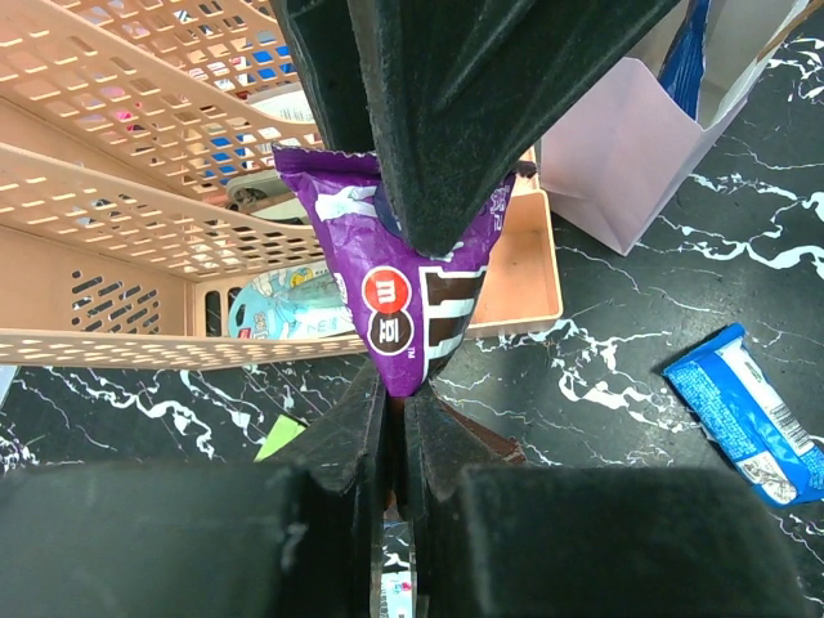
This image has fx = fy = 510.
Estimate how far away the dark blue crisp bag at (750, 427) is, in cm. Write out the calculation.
True span ≈ 4.9 cm
Edge pixels: (722, 447), (785, 405)
Apparent span = √((785 - 722)² + (447 - 405)²) = 76 px
Depth = focal length · true span / apparent span = 510 · 4.9 / 76 = 32.9 cm
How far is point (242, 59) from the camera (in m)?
0.418
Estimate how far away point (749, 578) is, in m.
0.029
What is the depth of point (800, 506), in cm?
34.2
